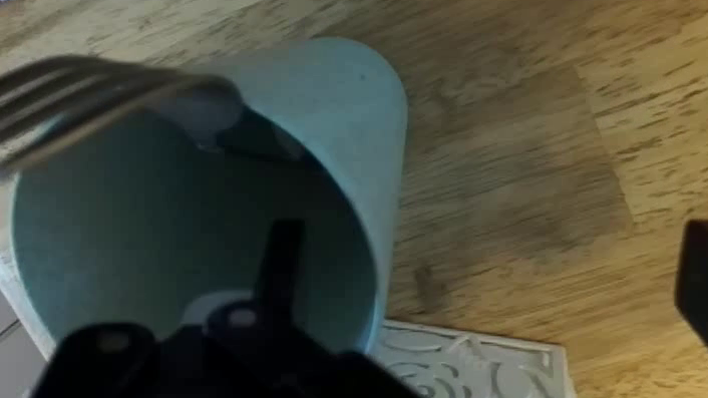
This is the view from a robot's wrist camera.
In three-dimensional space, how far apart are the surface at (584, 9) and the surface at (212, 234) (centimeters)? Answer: 14.3
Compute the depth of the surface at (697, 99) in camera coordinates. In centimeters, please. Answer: 24.6
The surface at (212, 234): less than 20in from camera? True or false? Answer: true
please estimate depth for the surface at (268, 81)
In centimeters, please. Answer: 15.9
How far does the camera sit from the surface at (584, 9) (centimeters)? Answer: 24.3
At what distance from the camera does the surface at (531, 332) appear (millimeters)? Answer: 297
